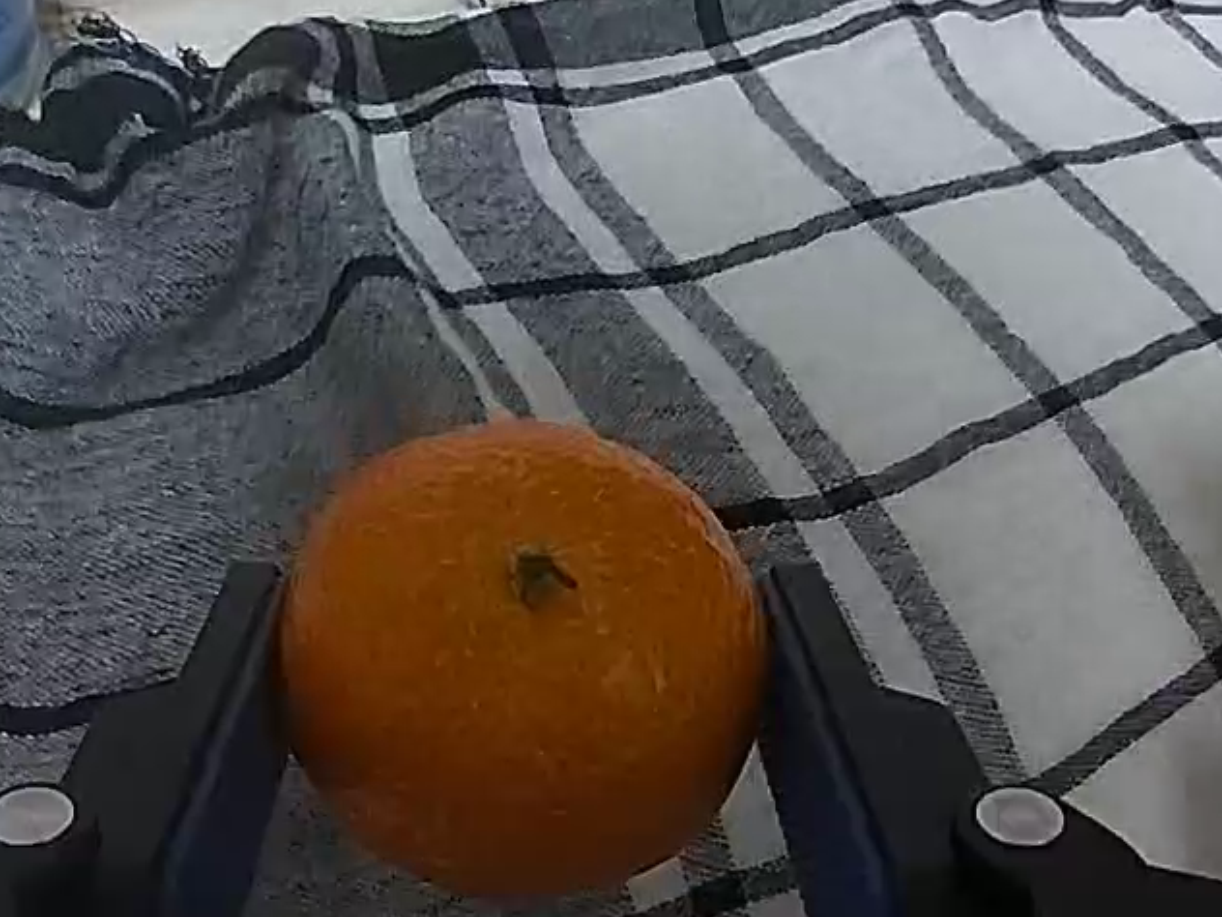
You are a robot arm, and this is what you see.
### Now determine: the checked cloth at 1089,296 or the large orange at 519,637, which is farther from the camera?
the checked cloth

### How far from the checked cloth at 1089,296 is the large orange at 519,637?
7.7 in

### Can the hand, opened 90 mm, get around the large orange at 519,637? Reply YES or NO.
YES

